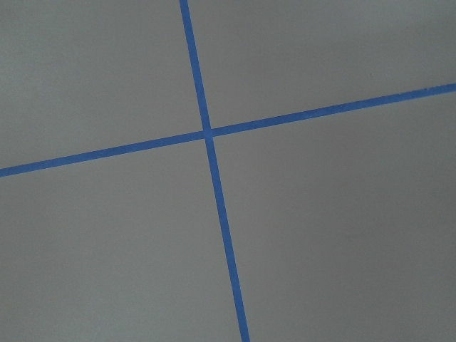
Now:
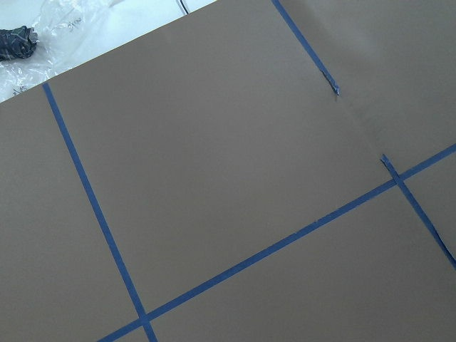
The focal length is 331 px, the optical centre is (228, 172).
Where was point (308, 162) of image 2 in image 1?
[444, 19]
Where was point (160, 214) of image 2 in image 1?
[254, 27]
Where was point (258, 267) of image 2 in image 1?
[345, 117]
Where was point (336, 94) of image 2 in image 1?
out of view
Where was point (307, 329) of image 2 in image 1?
[376, 195]
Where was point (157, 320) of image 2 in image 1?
[221, 138]
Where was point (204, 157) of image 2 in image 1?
out of view
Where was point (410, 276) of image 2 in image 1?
out of view
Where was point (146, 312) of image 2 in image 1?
[211, 127]
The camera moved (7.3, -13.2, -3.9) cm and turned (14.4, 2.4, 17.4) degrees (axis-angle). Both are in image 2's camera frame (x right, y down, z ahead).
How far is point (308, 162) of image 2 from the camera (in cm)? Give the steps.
In image 1: (444, 19)
Lens distortion: small
Without the rotation = (444, 19) rotated by (-14.4, -2.4, -17.4) degrees = (369, 65)
Shift in y = 65 - 162 = -97 px
Pixels from centre = 65 - 172 = -107 px
Depth = (focal length * move down - pixels from centre * move ahead) / shift = (331 * (-13.2) - (-107) * (-3.9)) / (-97) = (-4369.2 - 417.3) / (-97) = -4786.5 / (-97) = 49.3 cm
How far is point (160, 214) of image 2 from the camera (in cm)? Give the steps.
In image 1: (254, 27)
Lens distortion: small
Without the rotation = (254, 27) rotated by (-14.4, -2.4, -17.4) degrees = (210, 118)
Shift in y = 118 - 214 = -96 px
Pixels from centre = 118 - 172 = -54 px
Depth = (focal length * move down - pixels from centre * move ahead) / shift = (331 * (-13.2) - (-54) * (-3.9)) / (-96) = (-4369.2 - 210.6) / (-96) = -4579.8 / (-96) = 47.7 cm
